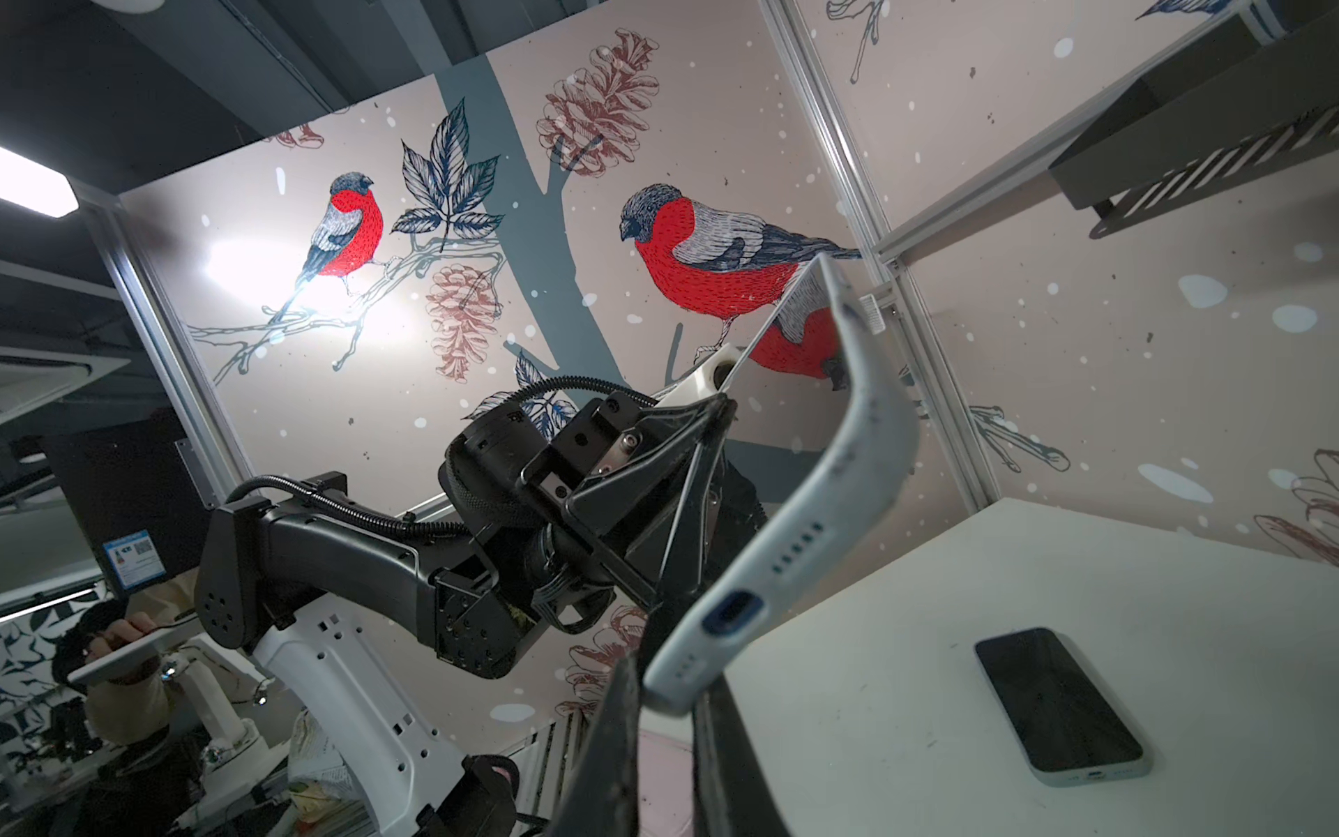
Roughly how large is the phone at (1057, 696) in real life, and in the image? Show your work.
Physical size ≈ 13.8 cm
Opposite edges: (1026, 631), (1098, 781)
Size in pixels = sqrt((1098 - 1026)^2 + (781 - 631)^2) = 166 px
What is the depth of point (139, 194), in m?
0.673
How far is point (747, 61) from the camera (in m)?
0.764
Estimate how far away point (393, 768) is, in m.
0.382
